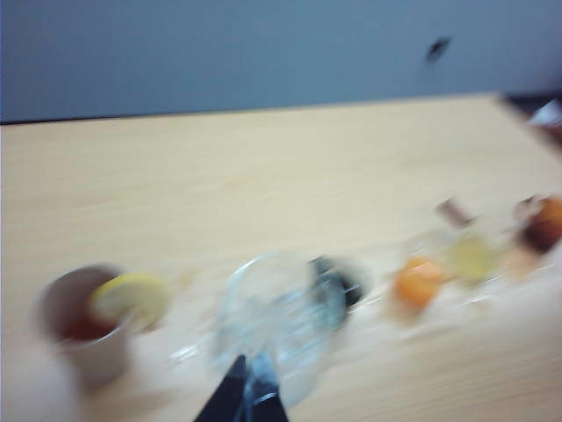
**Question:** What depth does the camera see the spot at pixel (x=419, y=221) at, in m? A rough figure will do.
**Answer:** Around 0.59 metres.

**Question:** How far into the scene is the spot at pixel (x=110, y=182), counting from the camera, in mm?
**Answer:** Around 557 millimetres.

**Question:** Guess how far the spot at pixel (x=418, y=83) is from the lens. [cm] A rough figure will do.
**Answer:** Estimated at 235 centimetres.

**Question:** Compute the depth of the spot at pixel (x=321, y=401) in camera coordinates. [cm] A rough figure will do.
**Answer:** About 39 centimetres.

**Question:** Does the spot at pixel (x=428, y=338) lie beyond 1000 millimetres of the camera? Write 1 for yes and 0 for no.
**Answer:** 0

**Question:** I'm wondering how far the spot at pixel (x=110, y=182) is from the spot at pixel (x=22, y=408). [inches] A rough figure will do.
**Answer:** Roughly 12 inches in a straight line.

